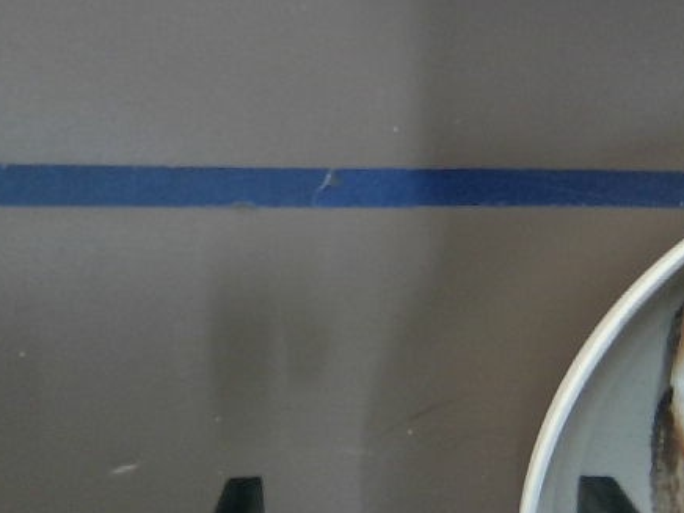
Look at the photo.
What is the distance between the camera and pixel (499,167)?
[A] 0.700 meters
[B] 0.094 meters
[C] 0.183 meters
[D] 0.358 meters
[C]
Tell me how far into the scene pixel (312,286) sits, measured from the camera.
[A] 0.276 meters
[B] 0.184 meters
[B]
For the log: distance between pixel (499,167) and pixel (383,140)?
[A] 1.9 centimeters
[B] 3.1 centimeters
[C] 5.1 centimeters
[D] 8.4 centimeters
[B]
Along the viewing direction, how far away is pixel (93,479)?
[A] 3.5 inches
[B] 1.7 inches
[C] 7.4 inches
[C]
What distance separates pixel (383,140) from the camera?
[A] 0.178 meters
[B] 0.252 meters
[A]
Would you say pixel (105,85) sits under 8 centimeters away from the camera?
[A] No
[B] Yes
[A]
